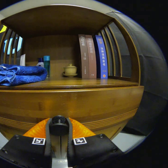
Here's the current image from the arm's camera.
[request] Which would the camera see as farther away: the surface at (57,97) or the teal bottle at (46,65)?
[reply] Of the surface at (57,97) and the teal bottle at (46,65), the one with the larger depth is the teal bottle at (46,65).
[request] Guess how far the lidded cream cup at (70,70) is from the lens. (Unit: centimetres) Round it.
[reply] The estimated depth of the lidded cream cup at (70,70) from the camera is 39 cm.
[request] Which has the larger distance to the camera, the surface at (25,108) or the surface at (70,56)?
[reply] As for the surface at (25,108) and the surface at (70,56), the farther away is the surface at (70,56).
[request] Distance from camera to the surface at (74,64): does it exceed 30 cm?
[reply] Yes
